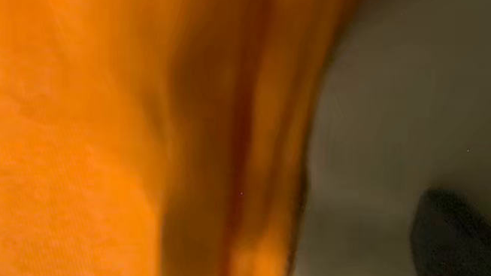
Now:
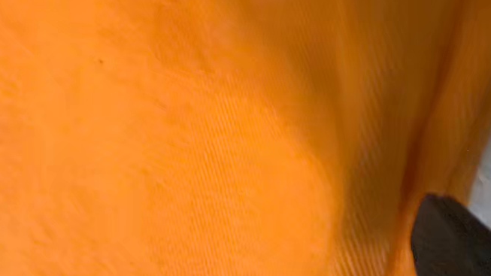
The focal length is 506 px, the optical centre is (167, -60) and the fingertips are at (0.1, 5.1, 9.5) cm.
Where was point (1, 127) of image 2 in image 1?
out of view
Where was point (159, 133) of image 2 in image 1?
[16, 129]
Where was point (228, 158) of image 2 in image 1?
[85, 147]
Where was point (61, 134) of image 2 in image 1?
out of view
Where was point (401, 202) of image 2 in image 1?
[240, 174]
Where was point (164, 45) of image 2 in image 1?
[16, 33]
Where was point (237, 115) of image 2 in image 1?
[90, 99]
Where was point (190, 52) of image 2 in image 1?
[42, 38]
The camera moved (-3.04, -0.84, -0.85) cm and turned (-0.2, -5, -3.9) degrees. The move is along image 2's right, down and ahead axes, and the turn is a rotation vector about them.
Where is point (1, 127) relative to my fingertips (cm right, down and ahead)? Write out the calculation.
In image 1: out of view, so can't triangulate
Depth by eye ≈ 18.8 cm
Right of the camera ≈ -6.2 cm
Down from the camera ≈ 6.5 cm
From the fingertips = (right, down, depth) − fingertips = (-6.2, 6.5, 18.8) − (0.1, 5.1, 9.5) = (-6.3, 1.4, 9.3) cm
Is that point where the fingertips would close? no
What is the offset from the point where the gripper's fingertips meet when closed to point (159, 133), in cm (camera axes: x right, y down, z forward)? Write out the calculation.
In image 1: (16, 129)
Lens distortion: small
Without the rotation = (16, 129) rotated by (0.2, 5, 3.9) degrees = (51, 114)
Shift in x = 51 − 159 = -108 px
Pixels from centre = 51 − 167 = -116 px
Depth = (focal length × move right − pixels from centre × move ahead) ÷ shift = (506 × (-3.04) − (-116) × (-0.85)) ÷ (-108) = (-1538.24 − 98.6) ÷ (-108) = -1636.84 ÷ (-108) = 15.2 cm
Right of the camera ≈ -0.3 cm
Down from the camera ≈ 5.4 cm
From the fingertips = (right, down, depth) − fingertips = (-0.3, 5.4, 15.2) − (0.1, 5.1, 9.5) = (-0.4, 0.3, 5.7) cm
Is that point where the fingertips would close? no
